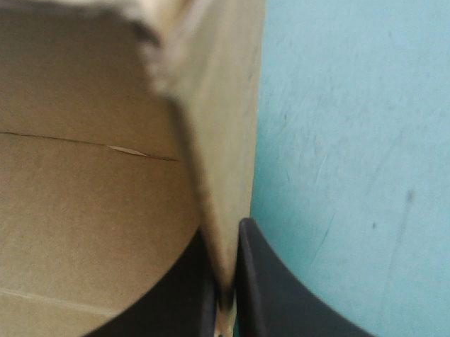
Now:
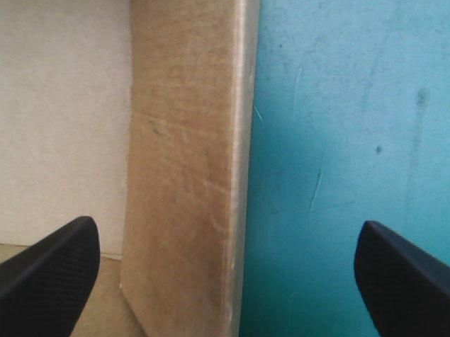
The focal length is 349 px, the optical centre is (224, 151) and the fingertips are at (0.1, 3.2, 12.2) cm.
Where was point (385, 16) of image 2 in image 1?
[391, 135]
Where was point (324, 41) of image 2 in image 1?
[346, 141]
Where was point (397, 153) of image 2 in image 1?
[387, 231]
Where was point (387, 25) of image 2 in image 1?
[392, 141]
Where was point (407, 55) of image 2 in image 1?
[404, 164]
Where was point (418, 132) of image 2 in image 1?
[405, 220]
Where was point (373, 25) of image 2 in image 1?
[382, 139]
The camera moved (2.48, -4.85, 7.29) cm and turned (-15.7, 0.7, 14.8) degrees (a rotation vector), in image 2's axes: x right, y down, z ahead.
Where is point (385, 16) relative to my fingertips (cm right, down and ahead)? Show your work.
Match in image 1: (391, 135)
Lens distortion: small
With the camera's turn undone = (391, 135) rotated by (15.7, -0.7, -14.8) degrees = (374, -9)
Disparity in y = -9 − 16 = -25 px
Pixels from centre = -9 − 151 = -160 px
Depth = (focal length × move down − pixels from centre × move ahead) ÷ disparity = (349 × (-4.85) − (-160) × 7.29) ÷ (-25) = (-1692.65 − (-1166.4)) ÷ (-25) = -526.25 ÷ (-25) = 21.1 cm
Right of the camera ≈ 9.6 cm
Down from the camera ≈ -8.0 cm
From the fingertips = (right, down, depth) − fingertips = (9.6, -8.0, 21.1) − (0.1, 3.2, 12.2) = (9.5, -11.2, 8.9) cm
If I closed now, would that point be between the fingertips? no
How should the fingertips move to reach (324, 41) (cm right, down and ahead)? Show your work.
Match in image 1: (346, 141)
Lens distortion: small
With the camera's turn undone = (346, 141) rotated by (15.7, -0.7, -14.8) degrees = (329, 10)
Disparity in y = 10 − 41 = -31 px
Pixels from centre = 10 − 151 = -141 px
Depth = (focal length × move down − pixels from centre × move ahead) ÷ disparity = (349 × (-4.85) − (-141) × 7.29) ÷ (-31) = (-1692.65 − (-1027.89)) ÷ (-31) = -664.76 ÷ (-31) = 21.4 cm
Right of the camera = (x − centre x) × depth ÷ focal length = (324 − 224) × 21.4 ÷ 349 = 6.1 cm
Down from the camera = (y − centre y) × depth ÷ focal length = (41 − 151) × 21.4 ÷ 349 = -6.7 cm
From the fingertips = (right, down, depth) − fingertips = (6.1, -6.7, 21.4) − (0.1, 3.2, 12.2) = (6.0, -9.9, 9.2) cm
If I closed now, would that point be between the fingertips? no
